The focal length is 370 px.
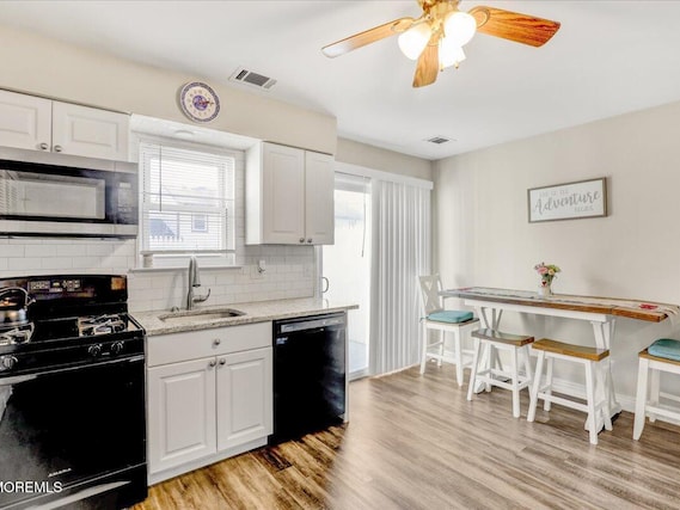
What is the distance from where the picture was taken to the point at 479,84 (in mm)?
2662

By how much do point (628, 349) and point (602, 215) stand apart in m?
1.16

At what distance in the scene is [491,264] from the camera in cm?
420

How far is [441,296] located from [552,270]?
1.10 meters

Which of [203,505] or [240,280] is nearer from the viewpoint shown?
[203,505]

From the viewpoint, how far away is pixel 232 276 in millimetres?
2976

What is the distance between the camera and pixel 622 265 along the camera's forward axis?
10.8ft

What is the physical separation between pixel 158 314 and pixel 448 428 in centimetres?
228

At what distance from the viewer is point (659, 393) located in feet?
9.88

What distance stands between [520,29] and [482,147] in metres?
2.76

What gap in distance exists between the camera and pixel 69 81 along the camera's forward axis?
81.3 inches

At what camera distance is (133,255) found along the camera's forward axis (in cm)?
247

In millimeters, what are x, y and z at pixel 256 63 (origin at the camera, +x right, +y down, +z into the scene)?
(-538, -1221, 2363)

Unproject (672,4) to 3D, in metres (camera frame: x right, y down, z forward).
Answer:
(1.59, -1.21, 1.86)

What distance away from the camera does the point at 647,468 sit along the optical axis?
237 centimetres

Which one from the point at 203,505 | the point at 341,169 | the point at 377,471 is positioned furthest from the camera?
the point at 341,169

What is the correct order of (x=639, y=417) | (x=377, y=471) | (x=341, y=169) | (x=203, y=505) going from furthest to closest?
(x=341, y=169) > (x=639, y=417) > (x=377, y=471) > (x=203, y=505)

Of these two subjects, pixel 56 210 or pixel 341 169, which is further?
pixel 341 169

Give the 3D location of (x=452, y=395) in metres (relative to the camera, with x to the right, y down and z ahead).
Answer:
(1.03, 1.30, 3.50)

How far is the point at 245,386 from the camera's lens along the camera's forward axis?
7.78ft

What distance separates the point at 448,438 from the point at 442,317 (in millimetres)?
1409

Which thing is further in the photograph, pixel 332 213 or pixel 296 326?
pixel 332 213

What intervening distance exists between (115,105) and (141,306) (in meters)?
1.30
